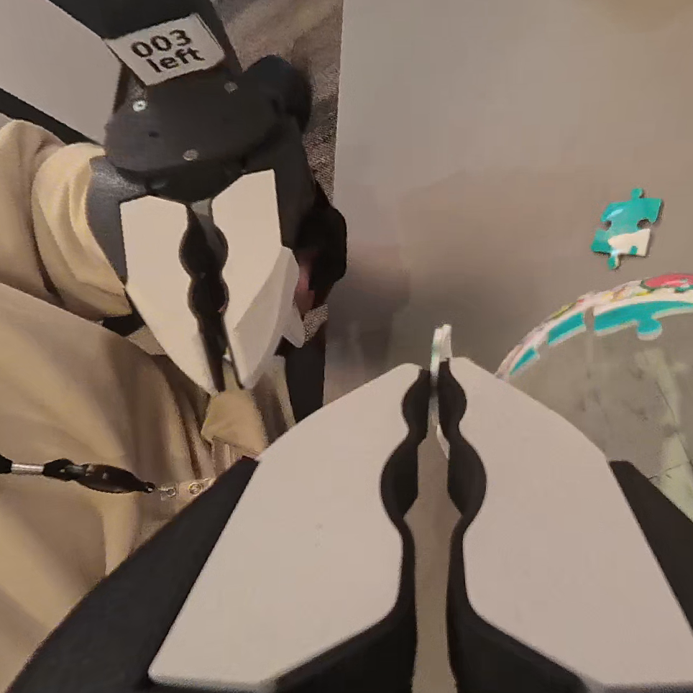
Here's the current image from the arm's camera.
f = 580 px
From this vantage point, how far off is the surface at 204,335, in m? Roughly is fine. Looks like 0.22 m.
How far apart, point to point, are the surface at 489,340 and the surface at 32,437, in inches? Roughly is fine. Somewhere around 11 in.
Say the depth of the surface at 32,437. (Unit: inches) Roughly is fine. Maybe 15 in.
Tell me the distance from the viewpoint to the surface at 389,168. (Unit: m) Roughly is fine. Roughly 0.40 m from the viewpoint.
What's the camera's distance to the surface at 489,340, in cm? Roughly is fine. Around 31 cm.
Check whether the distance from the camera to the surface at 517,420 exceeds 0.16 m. no
